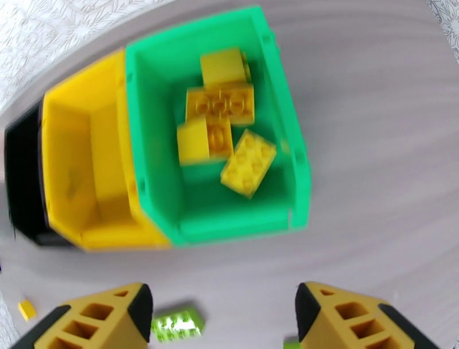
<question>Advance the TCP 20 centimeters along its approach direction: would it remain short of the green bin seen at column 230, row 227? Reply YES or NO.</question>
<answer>NO</answer>
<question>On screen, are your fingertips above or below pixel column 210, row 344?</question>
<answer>above</answer>
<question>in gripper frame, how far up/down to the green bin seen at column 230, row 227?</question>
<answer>down: 4.0 centimeters</answer>
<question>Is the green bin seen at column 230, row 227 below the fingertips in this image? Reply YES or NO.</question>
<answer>NO</answer>
